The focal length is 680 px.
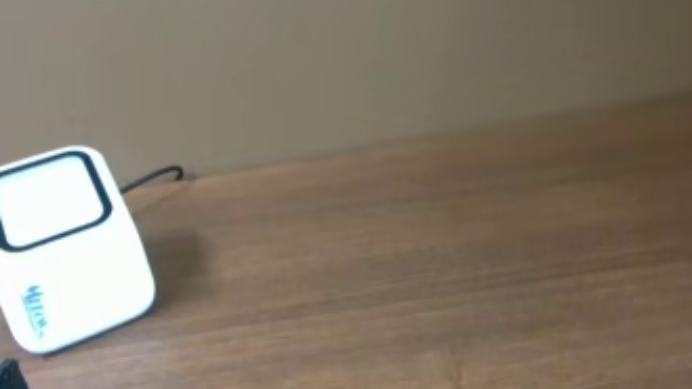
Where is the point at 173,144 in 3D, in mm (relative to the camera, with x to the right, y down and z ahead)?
(-159, -47, 633)

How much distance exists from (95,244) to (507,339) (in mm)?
260

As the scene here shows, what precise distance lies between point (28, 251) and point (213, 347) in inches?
5.15

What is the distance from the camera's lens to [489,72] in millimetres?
631

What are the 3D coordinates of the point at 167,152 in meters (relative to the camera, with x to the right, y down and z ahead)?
(-0.166, -0.040, 0.637)

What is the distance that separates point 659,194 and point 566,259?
0.367 ft

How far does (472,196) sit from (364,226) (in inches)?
3.52

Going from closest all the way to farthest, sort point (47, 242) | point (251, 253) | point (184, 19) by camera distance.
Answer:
point (47, 242), point (251, 253), point (184, 19)

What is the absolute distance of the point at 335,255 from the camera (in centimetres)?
49.1

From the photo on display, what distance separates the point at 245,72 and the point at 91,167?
6.97 inches

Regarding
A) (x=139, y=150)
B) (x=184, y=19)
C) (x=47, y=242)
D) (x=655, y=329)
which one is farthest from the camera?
(x=139, y=150)

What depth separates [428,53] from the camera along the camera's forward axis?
0.616m

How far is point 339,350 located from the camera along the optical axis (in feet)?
1.317

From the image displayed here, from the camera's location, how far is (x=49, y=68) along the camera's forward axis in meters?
0.589

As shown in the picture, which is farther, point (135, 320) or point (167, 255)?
point (167, 255)

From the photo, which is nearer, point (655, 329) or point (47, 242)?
point (655, 329)

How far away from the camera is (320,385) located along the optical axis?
0.379 m

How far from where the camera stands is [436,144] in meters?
0.638

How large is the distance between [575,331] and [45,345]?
0.319 metres

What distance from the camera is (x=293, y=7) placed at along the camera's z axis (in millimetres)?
585

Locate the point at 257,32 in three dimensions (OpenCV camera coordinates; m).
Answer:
(-0.077, -0.143, 0.593)

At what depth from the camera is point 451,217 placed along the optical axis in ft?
1.693

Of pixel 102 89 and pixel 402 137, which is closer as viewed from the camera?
pixel 102 89
